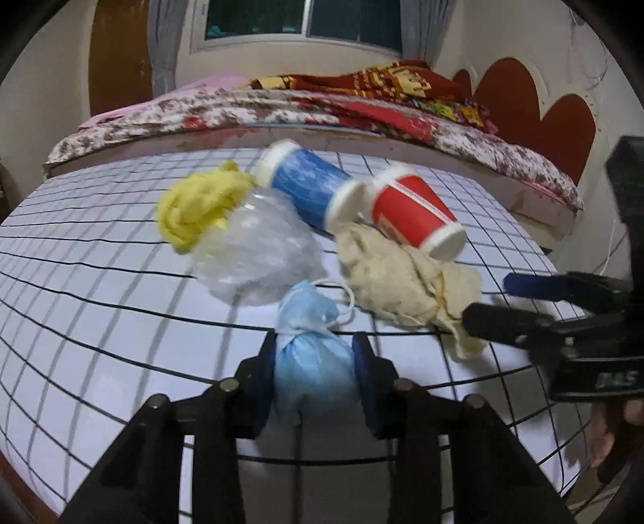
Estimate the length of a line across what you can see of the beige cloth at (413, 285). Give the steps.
Real size: about 4.5 cm
Opposite edges: (394, 323), (428, 257)
Size in the image = sqrt((428 - 394)^2 + (323 - 257)^2) = 74 px
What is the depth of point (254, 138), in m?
0.434
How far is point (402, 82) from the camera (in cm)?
95.1
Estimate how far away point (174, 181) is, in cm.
29.1
